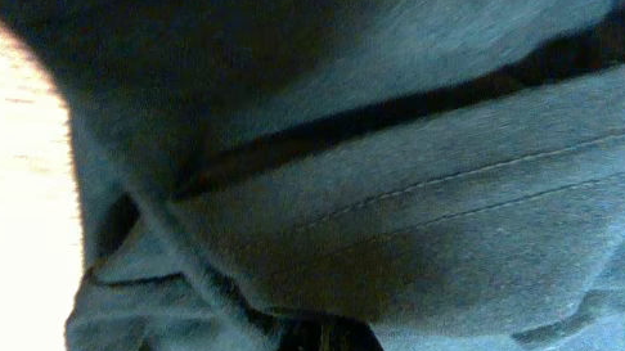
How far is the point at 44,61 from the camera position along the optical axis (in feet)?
0.34

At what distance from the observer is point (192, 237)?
11.0 centimetres

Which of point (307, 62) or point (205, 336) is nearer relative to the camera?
point (307, 62)

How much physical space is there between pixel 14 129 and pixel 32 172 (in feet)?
0.05

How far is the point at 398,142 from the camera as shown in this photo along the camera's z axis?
0.10 meters

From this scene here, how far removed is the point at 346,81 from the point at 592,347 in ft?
0.49

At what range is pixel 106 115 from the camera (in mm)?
106

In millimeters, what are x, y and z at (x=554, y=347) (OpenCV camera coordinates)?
(95, 67, 157)

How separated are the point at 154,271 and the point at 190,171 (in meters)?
0.03

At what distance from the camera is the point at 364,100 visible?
0.11 meters

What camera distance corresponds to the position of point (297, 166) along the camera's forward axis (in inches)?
4.05

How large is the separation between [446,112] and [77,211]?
0.364 feet

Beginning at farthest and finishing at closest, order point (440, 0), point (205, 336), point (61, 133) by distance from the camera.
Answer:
point (205, 336) → point (61, 133) → point (440, 0)

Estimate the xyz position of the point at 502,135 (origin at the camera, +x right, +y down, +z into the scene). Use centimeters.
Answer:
(4.7, -1.0, 10.1)

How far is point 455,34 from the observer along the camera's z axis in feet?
0.32

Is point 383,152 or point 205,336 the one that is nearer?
point 383,152

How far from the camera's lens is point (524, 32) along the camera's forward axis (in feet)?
0.33

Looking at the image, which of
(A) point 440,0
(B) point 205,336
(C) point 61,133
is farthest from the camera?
(B) point 205,336

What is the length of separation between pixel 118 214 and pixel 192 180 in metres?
0.03

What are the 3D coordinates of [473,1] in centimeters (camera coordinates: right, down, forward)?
(3.6, -3.9, 9.2)

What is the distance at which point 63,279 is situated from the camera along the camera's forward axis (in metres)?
0.15

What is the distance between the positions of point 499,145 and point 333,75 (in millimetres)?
45
